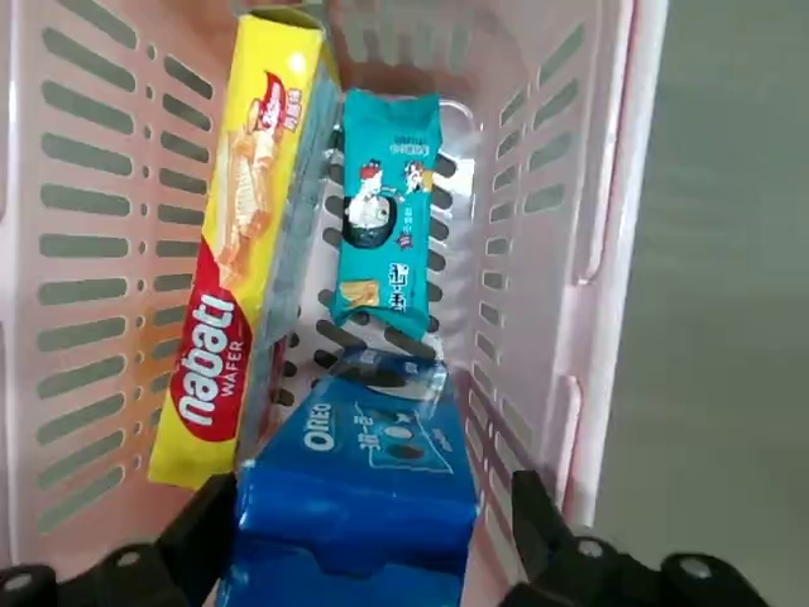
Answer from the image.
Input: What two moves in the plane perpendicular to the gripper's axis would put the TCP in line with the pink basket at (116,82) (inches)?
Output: You'd move 4.1 in to the left and 5.4 in up.
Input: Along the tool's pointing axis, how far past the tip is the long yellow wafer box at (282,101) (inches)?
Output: About 1.9 in along the axis.
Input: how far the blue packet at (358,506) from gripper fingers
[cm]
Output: I estimate 3.6 cm.
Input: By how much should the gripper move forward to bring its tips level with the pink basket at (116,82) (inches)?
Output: About 1.9 in along the axis.
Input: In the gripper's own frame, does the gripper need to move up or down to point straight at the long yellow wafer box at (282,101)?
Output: Go up.
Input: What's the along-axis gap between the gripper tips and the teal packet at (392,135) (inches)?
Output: Still 4.3 in.
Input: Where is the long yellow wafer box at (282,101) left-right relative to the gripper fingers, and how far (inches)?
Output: About 1.6 in to the left, I think.
